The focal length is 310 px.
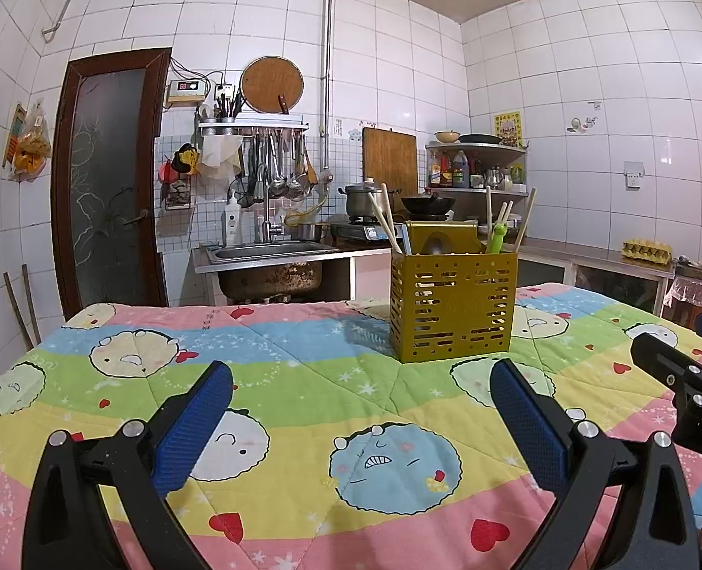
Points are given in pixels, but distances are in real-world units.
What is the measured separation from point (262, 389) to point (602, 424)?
334 millimetres

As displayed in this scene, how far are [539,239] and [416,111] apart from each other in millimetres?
1250

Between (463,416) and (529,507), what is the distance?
0.114 m

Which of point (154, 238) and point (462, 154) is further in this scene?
point (462, 154)

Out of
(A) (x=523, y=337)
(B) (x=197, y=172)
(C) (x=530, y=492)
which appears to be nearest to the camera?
(C) (x=530, y=492)

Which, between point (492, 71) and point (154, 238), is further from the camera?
point (492, 71)

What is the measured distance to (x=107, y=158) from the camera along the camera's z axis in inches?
44.69

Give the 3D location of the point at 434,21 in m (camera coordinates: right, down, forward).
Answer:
(0.690, -2.214, 1.863)

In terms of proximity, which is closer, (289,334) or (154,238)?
(289,334)

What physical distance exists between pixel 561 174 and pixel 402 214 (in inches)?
45.62

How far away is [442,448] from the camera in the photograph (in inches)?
8.34

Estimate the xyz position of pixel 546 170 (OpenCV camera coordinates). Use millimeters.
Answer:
(1348, -785, 1756)

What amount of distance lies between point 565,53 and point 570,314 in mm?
2161

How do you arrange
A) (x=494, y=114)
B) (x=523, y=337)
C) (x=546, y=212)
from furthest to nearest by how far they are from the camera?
(x=494, y=114)
(x=546, y=212)
(x=523, y=337)

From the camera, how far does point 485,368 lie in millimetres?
327

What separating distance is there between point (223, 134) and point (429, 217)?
1.174 metres

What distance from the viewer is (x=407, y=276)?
341 mm

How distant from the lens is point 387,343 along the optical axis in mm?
409

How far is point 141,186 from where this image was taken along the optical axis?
1.259 metres

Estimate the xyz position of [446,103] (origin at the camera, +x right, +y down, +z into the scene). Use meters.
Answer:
(0.744, -1.427, 2.083)

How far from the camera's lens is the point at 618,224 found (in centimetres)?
137.3

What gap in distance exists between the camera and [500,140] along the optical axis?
1.892 m

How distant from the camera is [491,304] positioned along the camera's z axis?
35.7 cm
